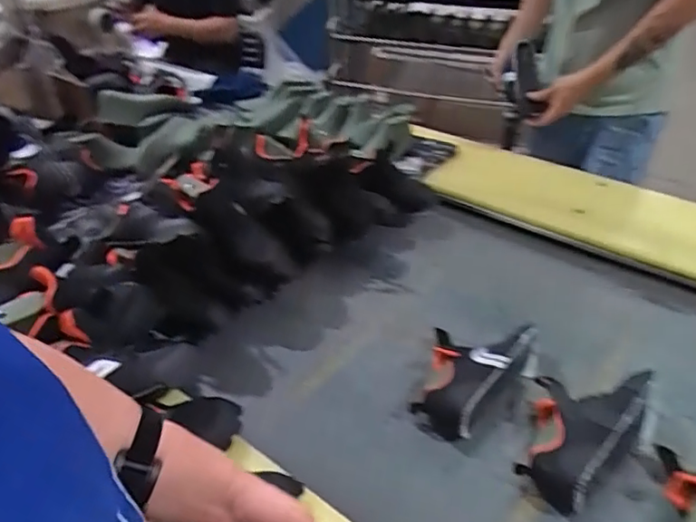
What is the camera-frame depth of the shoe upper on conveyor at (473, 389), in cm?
83.0
